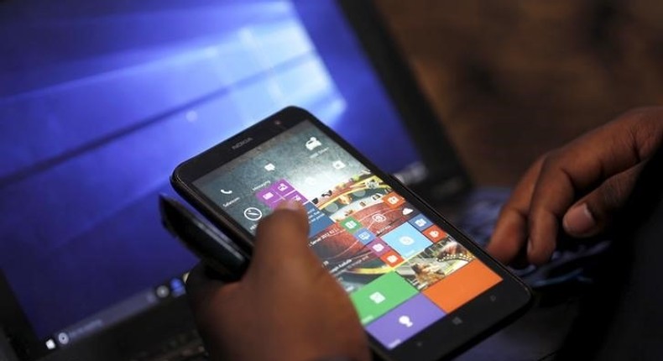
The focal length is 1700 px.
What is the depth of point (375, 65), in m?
1.070
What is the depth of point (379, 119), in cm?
106.0
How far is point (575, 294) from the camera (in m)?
0.888
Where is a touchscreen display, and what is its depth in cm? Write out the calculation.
Position in the image: (354, 232)
Opposite edges: (246, 154), (460, 305)
Size in the image = √((460 - 246)² + (305 - 154)²) = 262 px
Real size ≈ 13.0 cm
Distance from the camera = focal length × real size / size in the image = 1700 × 13.0 / 262 = 84.4 cm
